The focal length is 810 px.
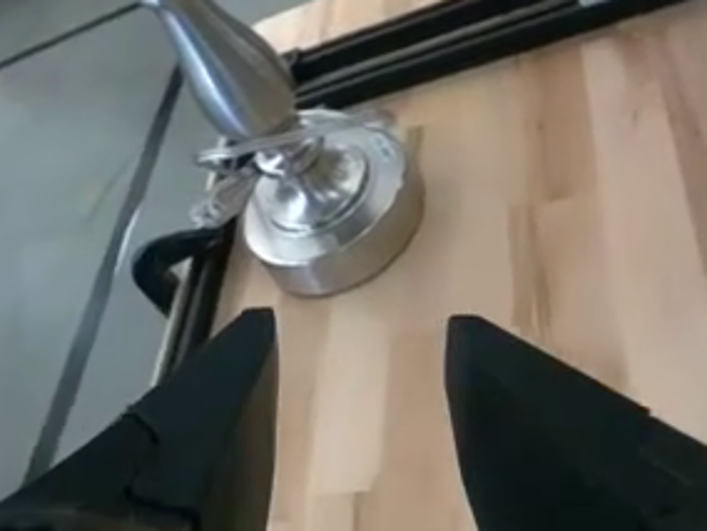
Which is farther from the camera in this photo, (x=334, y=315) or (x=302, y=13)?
(x=302, y=13)

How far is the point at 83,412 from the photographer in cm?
191.9

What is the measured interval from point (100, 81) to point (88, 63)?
0.709ft

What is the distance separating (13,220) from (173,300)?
227.2 centimetres

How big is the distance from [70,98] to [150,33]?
0.398m

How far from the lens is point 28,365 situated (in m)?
2.123

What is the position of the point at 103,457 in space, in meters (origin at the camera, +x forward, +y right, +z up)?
(0.066, -0.021, -0.016)

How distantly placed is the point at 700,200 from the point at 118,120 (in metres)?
2.507

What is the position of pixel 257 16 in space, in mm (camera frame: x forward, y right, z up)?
(2709, -334, 859)

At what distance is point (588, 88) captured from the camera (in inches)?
21.44

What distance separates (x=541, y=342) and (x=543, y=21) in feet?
0.833

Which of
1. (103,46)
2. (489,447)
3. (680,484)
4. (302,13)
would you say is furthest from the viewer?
(103,46)

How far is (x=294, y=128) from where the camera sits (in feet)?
1.655

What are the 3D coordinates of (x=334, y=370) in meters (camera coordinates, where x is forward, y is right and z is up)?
(0.500, -0.013, -0.063)

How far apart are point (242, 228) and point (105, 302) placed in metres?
1.644

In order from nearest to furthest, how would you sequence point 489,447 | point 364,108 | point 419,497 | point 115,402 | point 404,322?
point 489,447
point 419,497
point 404,322
point 364,108
point 115,402

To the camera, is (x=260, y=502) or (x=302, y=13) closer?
(x=260, y=502)

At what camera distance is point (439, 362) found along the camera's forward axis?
1.541 feet

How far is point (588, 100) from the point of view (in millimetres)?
538

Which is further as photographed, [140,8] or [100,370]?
[140,8]

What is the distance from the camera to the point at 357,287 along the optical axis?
1.745ft

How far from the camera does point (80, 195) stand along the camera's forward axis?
8.295ft

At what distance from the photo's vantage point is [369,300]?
522mm
